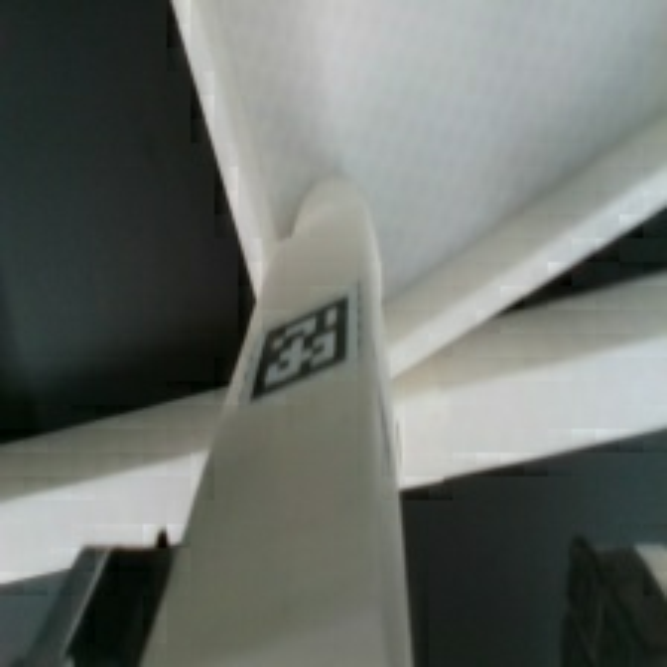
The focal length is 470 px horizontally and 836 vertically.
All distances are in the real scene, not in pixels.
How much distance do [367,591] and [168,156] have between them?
148 millimetres

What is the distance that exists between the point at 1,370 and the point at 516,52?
218 millimetres

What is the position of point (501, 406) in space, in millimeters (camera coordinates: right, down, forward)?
(59, 16, 171)

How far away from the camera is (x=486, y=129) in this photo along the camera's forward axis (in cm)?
17.6

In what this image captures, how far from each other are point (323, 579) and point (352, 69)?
13.1cm

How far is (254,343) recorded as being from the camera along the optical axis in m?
0.112

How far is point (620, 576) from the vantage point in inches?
2.96

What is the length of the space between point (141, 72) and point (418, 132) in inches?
4.04

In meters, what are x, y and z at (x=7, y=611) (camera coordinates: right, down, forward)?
(-0.160, 0.077, 0.226)

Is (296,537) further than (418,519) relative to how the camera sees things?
No

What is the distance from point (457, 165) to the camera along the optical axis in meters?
0.179

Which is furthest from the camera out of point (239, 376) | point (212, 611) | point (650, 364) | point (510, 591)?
point (510, 591)

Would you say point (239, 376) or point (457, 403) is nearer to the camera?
point (239, 376)

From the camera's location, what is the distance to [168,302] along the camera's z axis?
19.2 cm

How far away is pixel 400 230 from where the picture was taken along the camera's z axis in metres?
0.185

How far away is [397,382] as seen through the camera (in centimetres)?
17.7

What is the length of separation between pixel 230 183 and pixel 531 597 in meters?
0.176

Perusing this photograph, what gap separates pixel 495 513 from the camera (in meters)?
0.214

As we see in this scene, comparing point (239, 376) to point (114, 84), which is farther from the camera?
point (114, 84)

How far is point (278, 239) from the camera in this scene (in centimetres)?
18.5

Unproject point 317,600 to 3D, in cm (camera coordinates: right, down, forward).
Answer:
(-0.3, 2.0, 6.1)

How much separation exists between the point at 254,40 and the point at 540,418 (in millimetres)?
129

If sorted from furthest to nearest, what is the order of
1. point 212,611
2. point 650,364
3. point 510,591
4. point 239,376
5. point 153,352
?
point 510,591 > point 153,352 > point 650,364 > point 239,376 > point 212,611
